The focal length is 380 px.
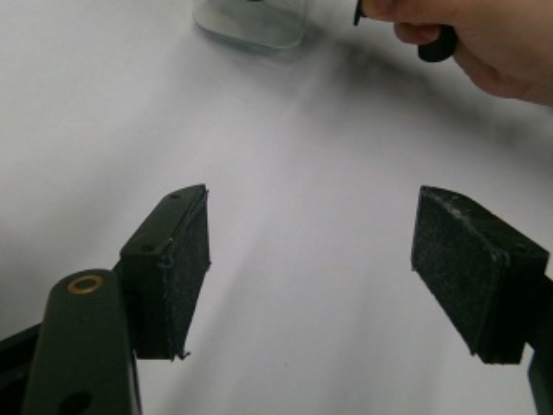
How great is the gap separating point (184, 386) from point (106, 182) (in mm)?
102

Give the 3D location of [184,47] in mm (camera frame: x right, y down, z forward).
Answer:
(-58, -101, 234)

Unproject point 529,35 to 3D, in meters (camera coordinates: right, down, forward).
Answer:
(0.140, -0.095, 0.207)

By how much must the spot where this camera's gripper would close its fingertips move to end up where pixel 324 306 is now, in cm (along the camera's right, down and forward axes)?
(1.4, 4.2, 7.2)

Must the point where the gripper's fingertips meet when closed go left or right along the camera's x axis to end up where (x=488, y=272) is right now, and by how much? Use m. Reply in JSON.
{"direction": "right", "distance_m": 0.032}

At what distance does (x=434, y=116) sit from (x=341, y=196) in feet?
0.358

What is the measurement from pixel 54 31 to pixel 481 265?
0.804ft

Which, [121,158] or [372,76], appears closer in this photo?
[121,158]

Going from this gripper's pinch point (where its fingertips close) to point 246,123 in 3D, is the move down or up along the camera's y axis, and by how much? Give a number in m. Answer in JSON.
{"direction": "up", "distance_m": 0.056}

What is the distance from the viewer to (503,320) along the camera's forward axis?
0.075m

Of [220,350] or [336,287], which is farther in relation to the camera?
[336,287]

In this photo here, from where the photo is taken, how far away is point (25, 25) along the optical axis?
0.209m

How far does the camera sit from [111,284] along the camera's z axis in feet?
0.226

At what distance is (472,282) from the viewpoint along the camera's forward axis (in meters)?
0.080

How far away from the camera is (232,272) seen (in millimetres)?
180

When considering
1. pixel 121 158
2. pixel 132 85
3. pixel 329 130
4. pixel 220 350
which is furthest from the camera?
pixel 329 130

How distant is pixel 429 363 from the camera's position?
0.186 meters

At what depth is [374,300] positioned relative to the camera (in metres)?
0.193

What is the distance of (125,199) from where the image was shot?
18.1 centimetres

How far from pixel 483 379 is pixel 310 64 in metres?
0.214

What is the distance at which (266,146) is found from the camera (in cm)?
21.8

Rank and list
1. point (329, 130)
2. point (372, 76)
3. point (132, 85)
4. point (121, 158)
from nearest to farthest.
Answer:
point (121, 158) < point (132, 85) < point (329, 130) < point (372, 76)

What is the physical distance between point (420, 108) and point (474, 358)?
0.167 metres

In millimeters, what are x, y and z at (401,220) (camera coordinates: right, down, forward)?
(73, 8, 220)

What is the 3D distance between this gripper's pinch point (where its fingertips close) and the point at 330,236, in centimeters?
9.3

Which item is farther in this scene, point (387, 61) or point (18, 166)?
point (387, 61)

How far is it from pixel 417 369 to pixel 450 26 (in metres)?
0.197
